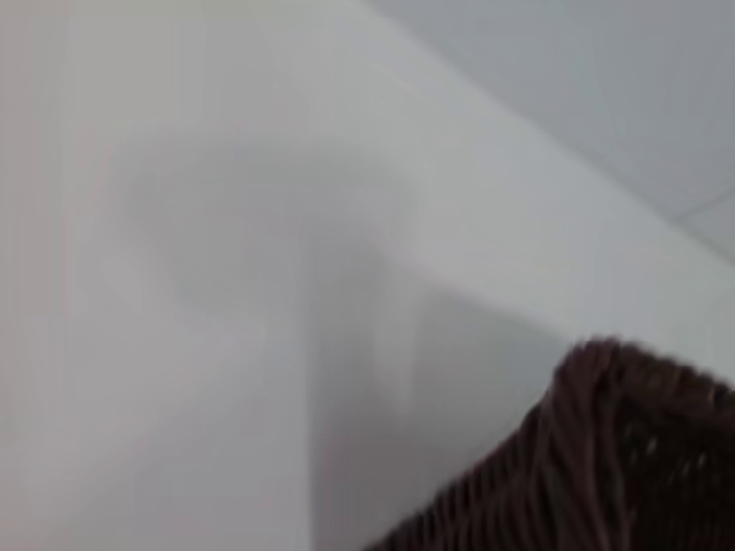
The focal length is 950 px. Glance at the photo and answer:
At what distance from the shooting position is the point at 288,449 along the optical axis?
29.5 cm

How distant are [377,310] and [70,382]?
0.13 metres

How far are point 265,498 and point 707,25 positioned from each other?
331 millimetres

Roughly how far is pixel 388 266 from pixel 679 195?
27.7 cm

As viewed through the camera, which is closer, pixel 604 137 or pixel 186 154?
pixel 186 154

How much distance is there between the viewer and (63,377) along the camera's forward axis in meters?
0.25

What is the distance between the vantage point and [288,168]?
0.36 m

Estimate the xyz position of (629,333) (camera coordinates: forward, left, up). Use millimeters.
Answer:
(492, -135, -30)

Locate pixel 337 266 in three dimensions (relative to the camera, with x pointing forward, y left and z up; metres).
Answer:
(0.350, 0.011, 0.003)

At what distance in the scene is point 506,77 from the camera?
19.29 inches

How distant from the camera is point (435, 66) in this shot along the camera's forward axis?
0.47 metres

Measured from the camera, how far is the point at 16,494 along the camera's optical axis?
0.759ft

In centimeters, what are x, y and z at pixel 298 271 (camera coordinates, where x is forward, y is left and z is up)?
(33.4, 2.4, 0.1)

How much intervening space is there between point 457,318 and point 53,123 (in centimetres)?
17.7

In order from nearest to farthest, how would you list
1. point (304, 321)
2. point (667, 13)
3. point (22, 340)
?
point (22, 340) < point (304, 321) < point (667, 13)

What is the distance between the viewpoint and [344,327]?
33.7cm

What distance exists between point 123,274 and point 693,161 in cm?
38.1

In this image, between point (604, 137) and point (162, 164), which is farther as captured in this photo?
point (604, 137)

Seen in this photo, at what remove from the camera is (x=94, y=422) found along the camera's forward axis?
25.4 centimetres

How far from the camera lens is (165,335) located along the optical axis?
0.926 feet

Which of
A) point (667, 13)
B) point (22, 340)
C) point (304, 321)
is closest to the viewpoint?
point (22, 340)

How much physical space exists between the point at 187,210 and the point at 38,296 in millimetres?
66

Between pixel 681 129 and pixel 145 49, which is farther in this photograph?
pixel 681 129
